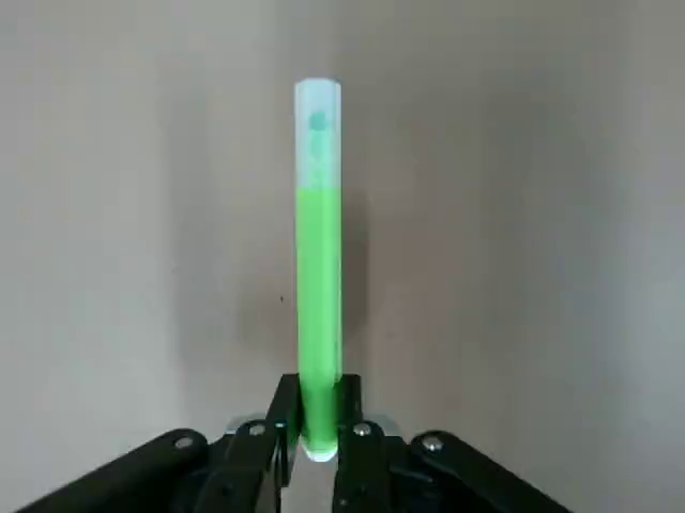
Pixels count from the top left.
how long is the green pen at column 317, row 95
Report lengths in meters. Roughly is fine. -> 0.13 m
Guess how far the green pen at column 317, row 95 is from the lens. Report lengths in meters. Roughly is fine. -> 0.13 m
